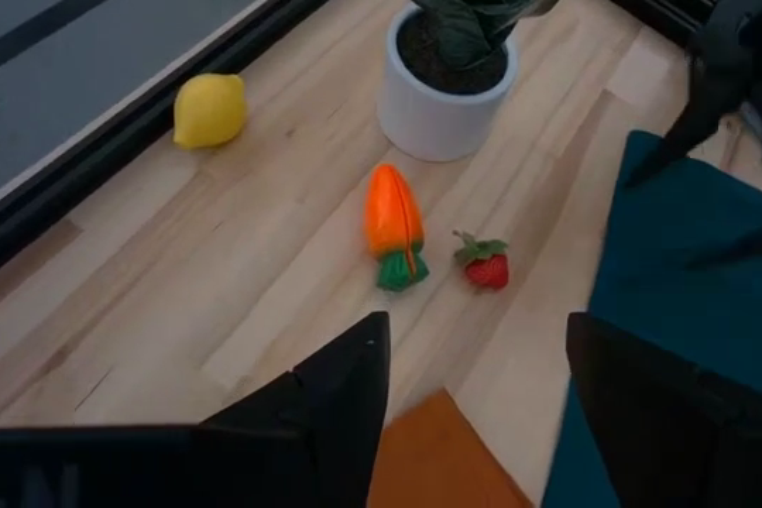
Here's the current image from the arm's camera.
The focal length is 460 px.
The answer for where the pot at (440, 103) is vertically in the image relative to the strawberry at (484, 264) is up.
The way the pot at (440, 103) must go, vertically in the frame, to land at the carrot at (394, 225) is down.
From the jaws, the carrot at (394, 225) is off to the left as seen in the photo.
